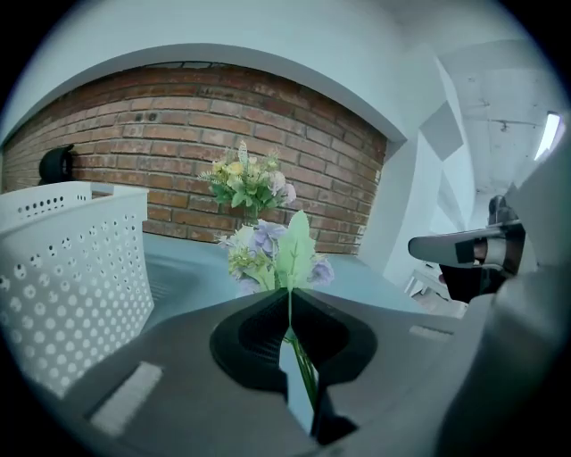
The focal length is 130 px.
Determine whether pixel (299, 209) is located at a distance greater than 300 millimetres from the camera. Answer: Yes
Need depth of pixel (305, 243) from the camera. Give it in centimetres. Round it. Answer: That's 12 centimetres.
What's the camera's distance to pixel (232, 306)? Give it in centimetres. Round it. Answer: 7 centimetres or so.
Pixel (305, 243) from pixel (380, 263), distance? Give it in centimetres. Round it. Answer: Estimated: 65 centimetres.
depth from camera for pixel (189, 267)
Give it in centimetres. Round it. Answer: It's roughly 31 centimetres from the lens.
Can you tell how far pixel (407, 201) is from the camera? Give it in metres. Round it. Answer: I'd estimate 0.48 metres.
